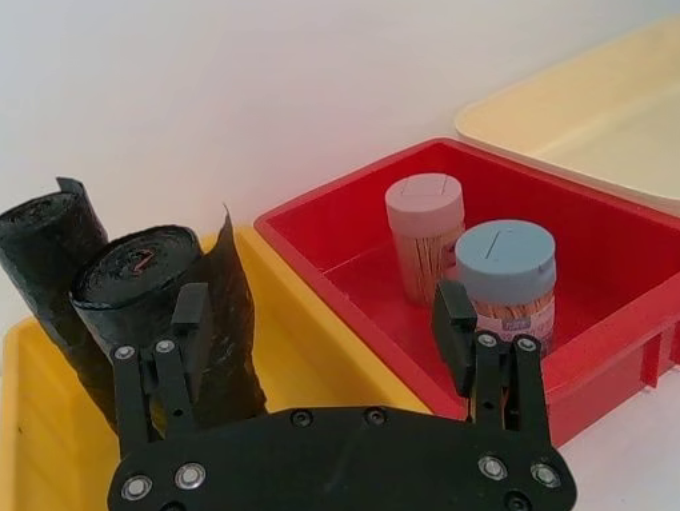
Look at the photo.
### Is the spot at pixel (383, 35) nearer to the point the photo was taken from than the spot at pixel (524, 276)?
no

### Work out whether the spot at pixel (174, 15) or the spot at pixel (524, 148) is the more distant one.
the spot at pixel (524, 148)

### I'd like to know which is nearer the camera: the spot at pixel (563, 179) or the spot at pixel (544, 114).
the spot at pixel (563, 179)

### Please report the distance between the lens and the spot at pixel (280, 363). (Unit: mm)
361 mm

### From the spot at pixel (280, 363), how far is the spot at pixel (524, 276)? (Unit: mm)
175 mm

